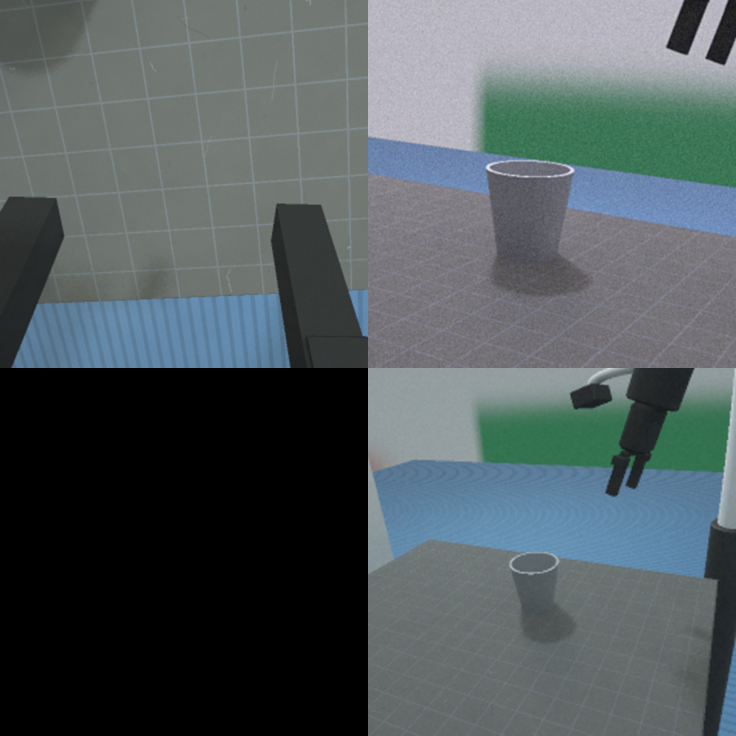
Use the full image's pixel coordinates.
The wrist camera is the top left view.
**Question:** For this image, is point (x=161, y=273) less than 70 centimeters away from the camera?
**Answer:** Yes

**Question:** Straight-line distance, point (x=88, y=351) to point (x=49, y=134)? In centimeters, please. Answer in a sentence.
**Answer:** The distance of point (x=88, y=351) from point (x=49, y=134) is about 132.6 centimeters.

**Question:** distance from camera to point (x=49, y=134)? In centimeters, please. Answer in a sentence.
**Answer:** Point (x=49, y=134) has a depth from the camera of 31.8 centimeters.

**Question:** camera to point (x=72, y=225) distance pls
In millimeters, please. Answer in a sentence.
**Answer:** Point (x=72, y=225) sits 341 millimeters from the camera.

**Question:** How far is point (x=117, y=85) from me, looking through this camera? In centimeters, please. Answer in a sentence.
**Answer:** Point (x=117, y=85) is at a depth of 29.7 centimeters.

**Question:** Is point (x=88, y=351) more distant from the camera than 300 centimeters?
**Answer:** No

